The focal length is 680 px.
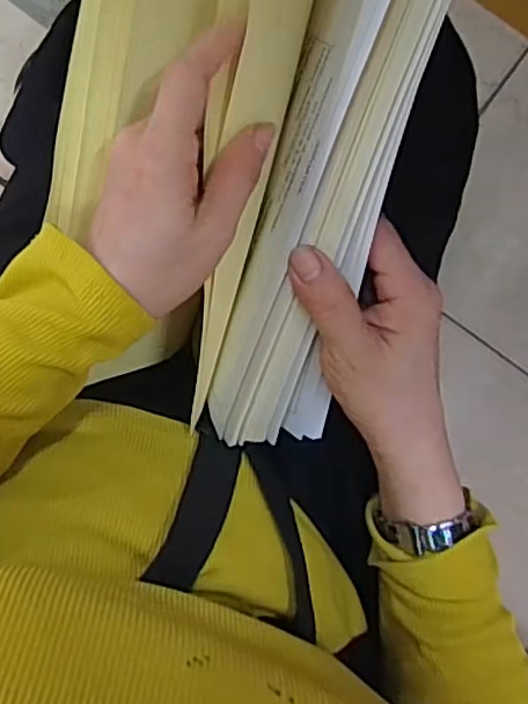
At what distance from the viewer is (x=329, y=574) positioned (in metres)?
0.372

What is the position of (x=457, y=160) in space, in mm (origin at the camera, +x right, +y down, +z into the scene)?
(136, -138, 480)

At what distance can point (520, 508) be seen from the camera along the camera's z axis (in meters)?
0.816

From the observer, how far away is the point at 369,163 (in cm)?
29.4

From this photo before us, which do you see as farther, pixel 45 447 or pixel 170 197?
pixel 45 447

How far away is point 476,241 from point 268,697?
0.609 meters

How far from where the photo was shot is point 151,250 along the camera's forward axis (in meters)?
0.276

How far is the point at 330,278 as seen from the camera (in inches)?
12.20

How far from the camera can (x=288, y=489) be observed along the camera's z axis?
0.374 metres

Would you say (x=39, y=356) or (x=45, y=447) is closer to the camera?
(x=39, y=356)

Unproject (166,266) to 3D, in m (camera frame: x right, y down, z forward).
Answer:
(-0.042, -0.037, 0.281)

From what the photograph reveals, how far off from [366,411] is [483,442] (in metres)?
0.512

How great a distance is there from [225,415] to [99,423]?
6.5 centimetres

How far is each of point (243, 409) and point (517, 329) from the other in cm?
50.5

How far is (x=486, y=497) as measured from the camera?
2.685ft

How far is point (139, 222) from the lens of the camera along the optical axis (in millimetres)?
272

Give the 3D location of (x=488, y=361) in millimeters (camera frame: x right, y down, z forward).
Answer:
(240, 4, 778)

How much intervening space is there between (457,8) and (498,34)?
5.1 centimetres

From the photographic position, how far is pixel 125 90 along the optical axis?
294 mm

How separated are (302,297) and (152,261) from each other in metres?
0.075
